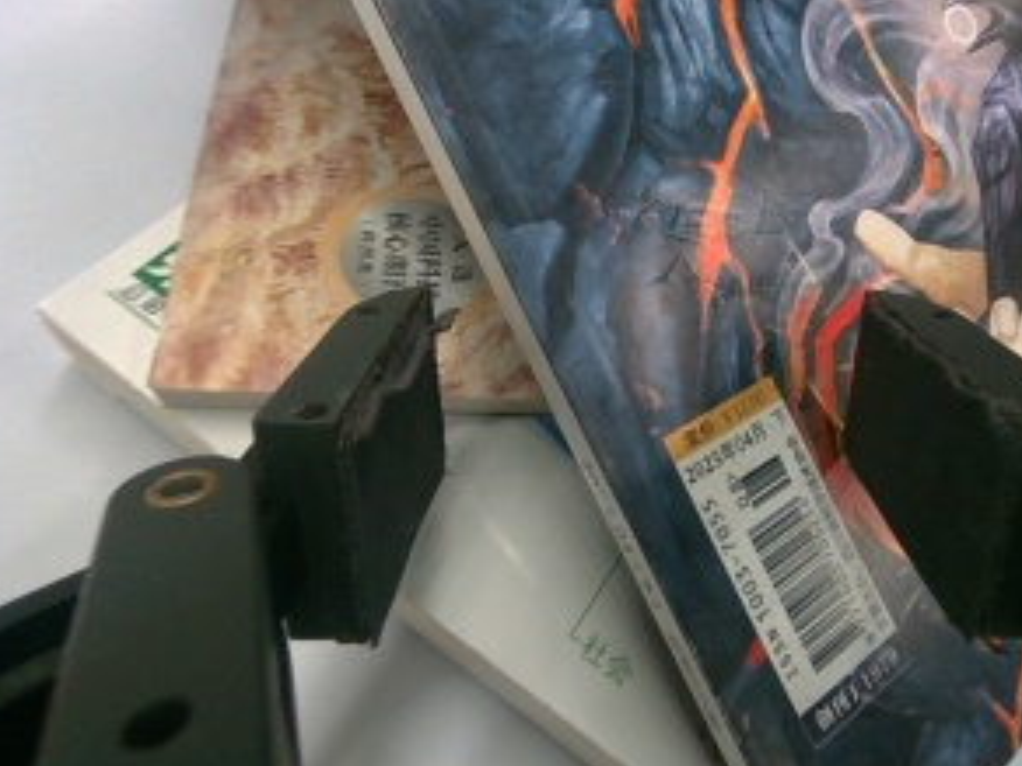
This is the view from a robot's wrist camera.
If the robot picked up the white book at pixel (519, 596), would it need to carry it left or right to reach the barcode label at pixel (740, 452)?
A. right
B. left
A.
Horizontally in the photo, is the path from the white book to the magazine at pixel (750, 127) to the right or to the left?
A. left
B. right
B.
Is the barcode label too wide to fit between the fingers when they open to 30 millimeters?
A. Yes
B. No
B.
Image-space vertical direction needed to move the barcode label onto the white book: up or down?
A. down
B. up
A.
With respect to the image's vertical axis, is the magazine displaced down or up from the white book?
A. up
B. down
A.
